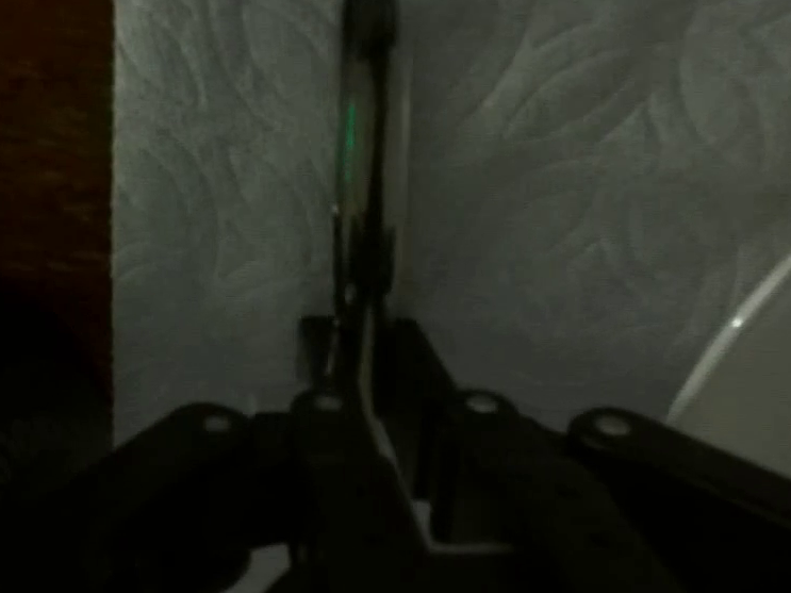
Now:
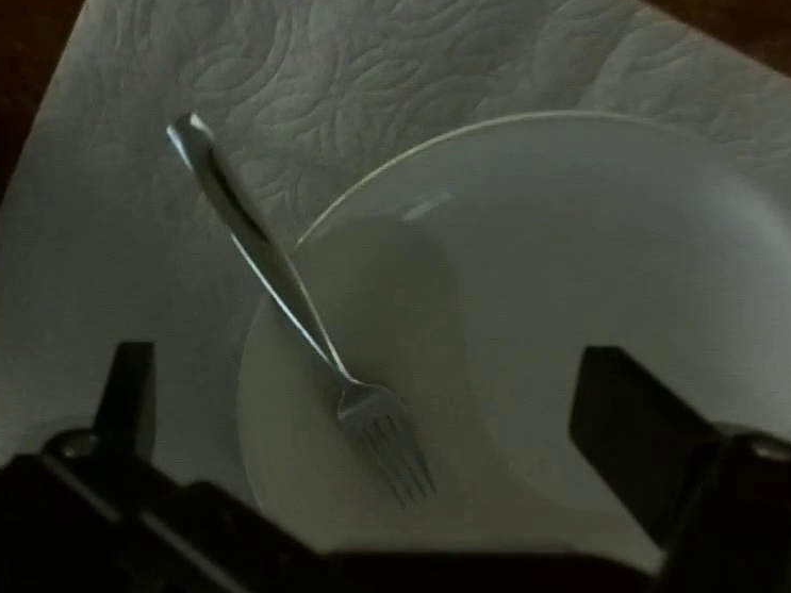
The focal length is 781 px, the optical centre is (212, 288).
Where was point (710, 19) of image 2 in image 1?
out of view
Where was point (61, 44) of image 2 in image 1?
[102, 131]
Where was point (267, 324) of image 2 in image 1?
hidden
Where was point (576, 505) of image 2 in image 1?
out of view
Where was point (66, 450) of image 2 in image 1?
on the gripper
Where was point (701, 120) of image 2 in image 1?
out of view
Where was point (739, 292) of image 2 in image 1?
out of view
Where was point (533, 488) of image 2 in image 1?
out of view
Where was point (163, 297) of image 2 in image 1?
hidden
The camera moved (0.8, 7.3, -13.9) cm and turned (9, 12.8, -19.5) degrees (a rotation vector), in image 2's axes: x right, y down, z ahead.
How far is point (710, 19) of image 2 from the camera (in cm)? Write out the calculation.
In image 1: out of view, so can't triangulate
Depth ≈ 27.6 cm
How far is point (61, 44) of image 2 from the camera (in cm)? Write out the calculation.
In image 1: (102, 131)
Lens distortion: small
Corrected for the turn = (102, 131) rotated by (-9, -12.8, 19.5) degrees = (-36, 191)
Parallax in y = 191 − 44 = 147 px
Pixels from centre = 191 − 288 = -97 px
Depth = (focal length × move down − pixels from centre × move ahead) / parallax = (781 × 7.3 − (-97) × (-13.9)) / 147 = (5701.3 − 1348.3) / 147 = 4353 / 147 = 29.6 cm
